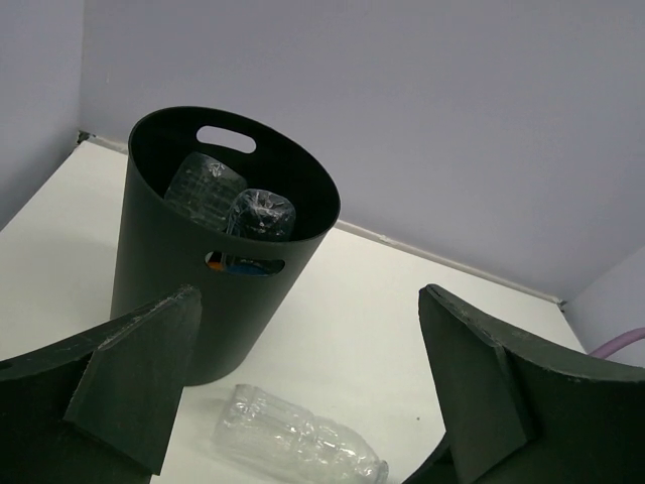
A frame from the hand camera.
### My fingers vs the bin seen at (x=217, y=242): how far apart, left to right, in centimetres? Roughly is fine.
left: 7 centimetres

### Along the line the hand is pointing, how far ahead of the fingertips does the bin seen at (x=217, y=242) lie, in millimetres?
approximately 101 millimetres

